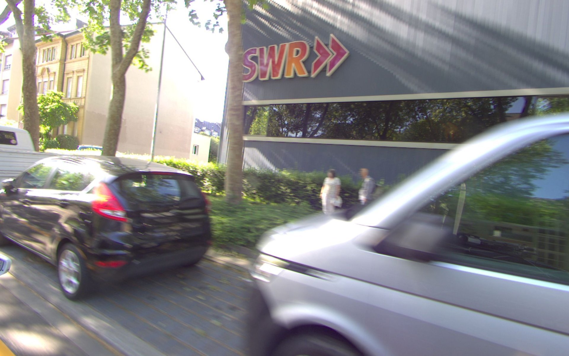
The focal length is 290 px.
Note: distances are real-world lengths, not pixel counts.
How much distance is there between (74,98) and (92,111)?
7.71 ft

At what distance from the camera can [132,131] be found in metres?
30.2

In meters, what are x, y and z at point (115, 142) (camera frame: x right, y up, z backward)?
(-5.46, 1.35, -9.38)

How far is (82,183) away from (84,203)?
842mm

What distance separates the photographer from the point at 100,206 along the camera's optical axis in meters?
2.96

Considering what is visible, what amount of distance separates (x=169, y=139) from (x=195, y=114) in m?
5.23

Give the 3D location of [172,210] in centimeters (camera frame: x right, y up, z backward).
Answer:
(-130, -27, -335)

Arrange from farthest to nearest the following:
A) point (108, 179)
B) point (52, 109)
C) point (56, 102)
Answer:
point (56, 102)
point (52, 109)
point (108, 179)

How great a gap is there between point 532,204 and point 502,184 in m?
0.13

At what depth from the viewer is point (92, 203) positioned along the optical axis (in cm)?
296

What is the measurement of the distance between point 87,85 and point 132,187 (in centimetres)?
2855

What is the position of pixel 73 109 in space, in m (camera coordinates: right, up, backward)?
(-18.78, 6.53, -25.84)

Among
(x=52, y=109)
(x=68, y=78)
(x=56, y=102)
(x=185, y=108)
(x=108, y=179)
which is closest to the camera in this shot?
(x=108, y=179)

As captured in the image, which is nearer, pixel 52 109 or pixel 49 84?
pixel 52 109

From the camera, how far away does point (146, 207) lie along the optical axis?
9.95 ft

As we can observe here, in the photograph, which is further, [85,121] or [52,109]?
[85,121]

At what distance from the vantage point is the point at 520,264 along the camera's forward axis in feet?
8.06

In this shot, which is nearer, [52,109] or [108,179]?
[108,179]

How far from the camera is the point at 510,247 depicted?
8.20 feet

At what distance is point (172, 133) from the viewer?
113ft

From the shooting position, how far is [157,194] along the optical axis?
3342 millimetres

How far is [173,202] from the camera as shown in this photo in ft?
10.9

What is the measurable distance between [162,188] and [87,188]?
933 millimetres
